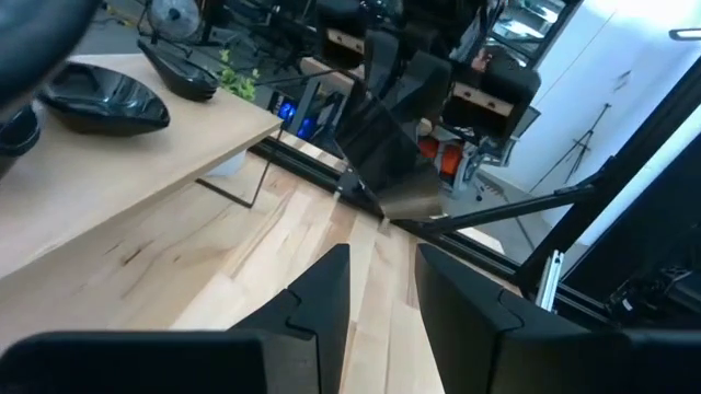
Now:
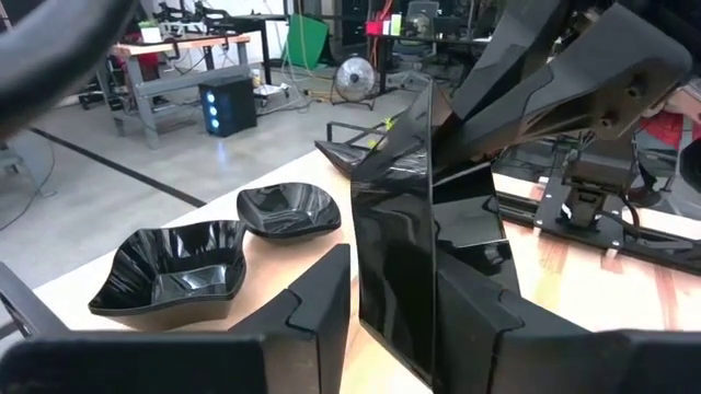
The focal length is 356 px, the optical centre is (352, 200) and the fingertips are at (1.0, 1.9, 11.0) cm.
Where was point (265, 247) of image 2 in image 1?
[58, 127]
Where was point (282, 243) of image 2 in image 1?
[83, 128]
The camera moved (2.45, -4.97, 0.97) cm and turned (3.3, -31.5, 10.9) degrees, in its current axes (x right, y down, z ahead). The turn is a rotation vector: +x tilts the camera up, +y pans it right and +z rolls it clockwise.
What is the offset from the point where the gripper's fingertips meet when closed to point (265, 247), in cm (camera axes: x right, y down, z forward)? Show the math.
Same point in image 1: (58, 127)
Lens distortion: small
With the camera's turn undone = (58, 127) rotated by (-3.3, 31.5, -10.9) degrees = (297, 190)
Parallax in y = 190 - 247 = -57 px
Pixels from centre = 190 - 200 = -10 px
Depth = (focal length · move down - pixels from centre · move ahead) / parallax = (356 · (-4.97) - (-10) · 0.97) / (-57) = (-1769.32 - (-9.7)) / (-57) = -1759.62 / (-57) = 30.9 cm
Right of the camera = (x - centre x) · depth / focal length = (265 - 352) · 30.9 / 356 = -7.6 cm
Down from the camera = (y - centre y) · depth / focal length = (247 - 200) · 30.9 / 356 = 4.1 cm
Offset = (right, down, depth) - fingertips = (-7.6, 4.1, 30.9) - (1.0, 1.9, 11.0) = (-8.6, 2.2, 19.9) cm
Would closing now pinch that exact spot? no
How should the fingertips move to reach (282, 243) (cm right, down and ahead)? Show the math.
Same point in image 1: (83, 128)
Lens distortion: small
With the camera's turn undone = (83, 128) rotated by (-3.3, 31.5, -10.9) degrees = (312, 187)
Parallax in y = 187 - 243 = -56 px
Pixels from centre = 187 - 200 = -13 px
Depth = (focal length · move down - pixels from centre · move ahead) / parallax = (356 · (-4.97) - (-13) · 0.97) / (-56) = (-1769.32 - (-12.61)) / (-56) = -1756.71 / (-56) = 31.4 cm
Right of the camera = (x - centre x) · depth / focal length = (282 - 352) · 31.4 / 356 = -6.2 cm
Down from the camera = (y - centre y) · depth / focal length = (243 - 200) · 31.4 / 356 = 3.8 cm
Offset = (right, down, depth) - fingertips = (-6.2, 3.8, 31.4) - (1.0, 1.9, 11.0) = (-7.2, 1.9, 20.4) cm
Would closing now pinch that exact spot? no
